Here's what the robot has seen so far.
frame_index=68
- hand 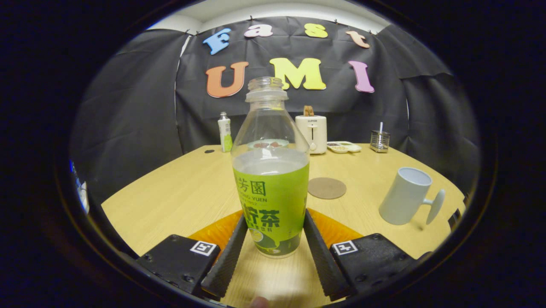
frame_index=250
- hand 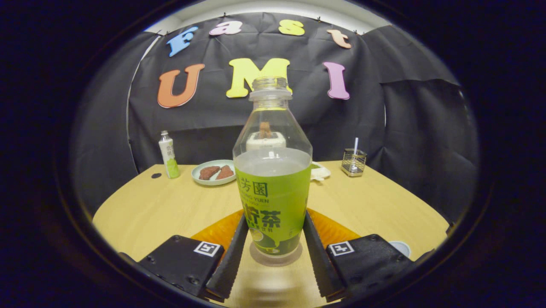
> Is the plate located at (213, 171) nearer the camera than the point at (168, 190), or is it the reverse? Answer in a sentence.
The nearer to the camera, of the plate located at (213, 171) and the point at (168, 190), is the point at (168, 190).
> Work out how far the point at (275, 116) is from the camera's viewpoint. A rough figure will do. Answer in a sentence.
The camera's distance to the point at (275, 116) comes out to 99 millimeters.
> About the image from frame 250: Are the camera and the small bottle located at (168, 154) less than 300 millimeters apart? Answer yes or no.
No.
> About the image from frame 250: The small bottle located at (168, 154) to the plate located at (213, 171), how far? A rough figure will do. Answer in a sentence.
From the small bottle located at (168, 154) to the plate located at (213, 171) it is 200 millimeters.
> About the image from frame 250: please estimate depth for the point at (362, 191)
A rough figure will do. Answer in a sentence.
Along the camera's viewing axis, the point at (362, 191) is 366 millimeters out.
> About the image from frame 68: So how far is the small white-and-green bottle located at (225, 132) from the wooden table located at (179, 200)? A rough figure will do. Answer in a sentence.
The small white-and-green bottle located at (225, 132) and the wooden table located at (179, 200) sit about 425 millimeters from each other.
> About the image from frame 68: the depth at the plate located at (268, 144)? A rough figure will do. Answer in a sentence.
Relative to the camera, the plate located at (268, 144) sits at a depth of 91 millimeters.
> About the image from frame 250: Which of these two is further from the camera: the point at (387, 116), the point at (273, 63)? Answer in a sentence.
Of the point at (387, 116) and the point at (273, 63), the more remote from the camera is the point at (387, 116).
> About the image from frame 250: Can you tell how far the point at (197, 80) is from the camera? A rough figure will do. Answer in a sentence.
The distance from the camera to the point at (197, 80) is 527 millimeters.
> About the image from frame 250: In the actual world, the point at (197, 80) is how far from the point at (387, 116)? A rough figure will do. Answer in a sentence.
The distance from the point at (197, 80) to the point at (387, 116) is 1272 millimeters.
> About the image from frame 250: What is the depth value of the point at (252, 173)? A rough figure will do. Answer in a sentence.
The point at (252, 173) appears at a camera distance of 91 millimeters.
